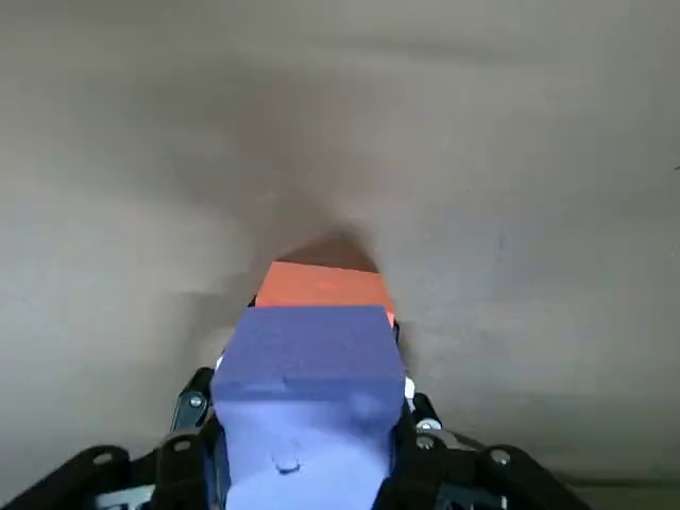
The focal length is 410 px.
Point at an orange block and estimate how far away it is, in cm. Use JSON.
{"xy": [291, 284], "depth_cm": 20.9}
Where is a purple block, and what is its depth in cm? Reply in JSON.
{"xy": [308, 381], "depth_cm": 12.1}
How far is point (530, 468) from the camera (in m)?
0.094
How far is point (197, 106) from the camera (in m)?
0.214
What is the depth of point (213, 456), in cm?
11.6
